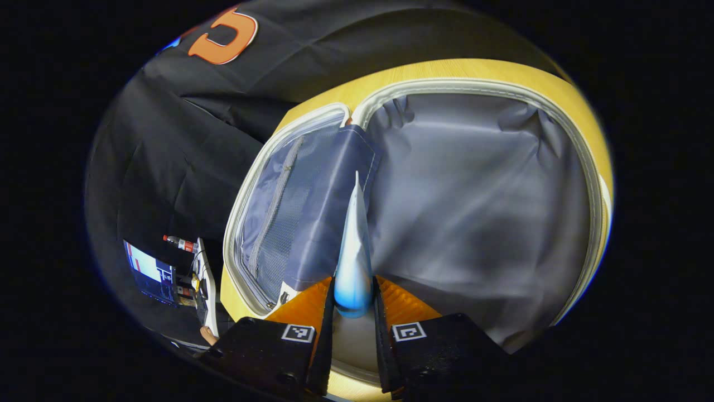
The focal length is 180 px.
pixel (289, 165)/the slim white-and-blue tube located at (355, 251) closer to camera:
The slim white-and-blue tube located at (355, 251).
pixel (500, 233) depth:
4.3 in.
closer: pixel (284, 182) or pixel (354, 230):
Pixel (354, 230).
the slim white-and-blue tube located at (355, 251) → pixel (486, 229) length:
4.3 in.
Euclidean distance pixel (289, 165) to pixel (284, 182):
1.1 in.
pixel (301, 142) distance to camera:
9.2 in.
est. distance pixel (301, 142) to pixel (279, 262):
7.2 in.
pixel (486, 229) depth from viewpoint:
4.6 in.
